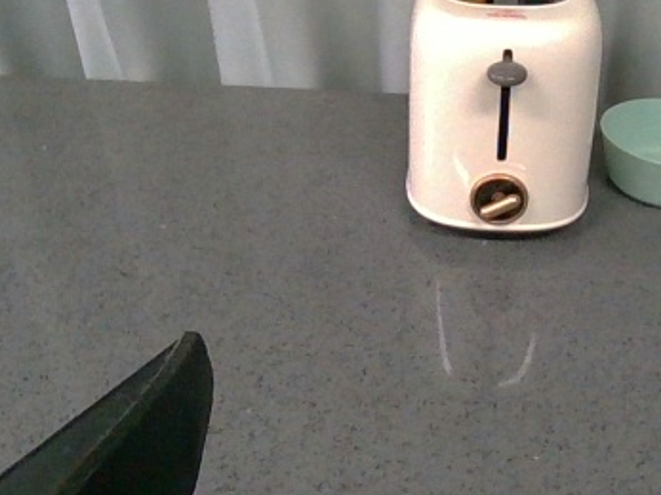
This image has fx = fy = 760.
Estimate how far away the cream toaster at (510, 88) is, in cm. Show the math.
True size ≈ 12.3 cm
Edges: (411, 85), (597, 91)
Apparent size = √((597 - 411)² + (91 - 85)²) = 186 px
Distance from the camera = focal length × true size / apparent size = 760 × 12.3 / 186 = 50.3 cm
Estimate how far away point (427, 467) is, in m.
0.385
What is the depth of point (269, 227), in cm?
57.0
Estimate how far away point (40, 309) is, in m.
0.489
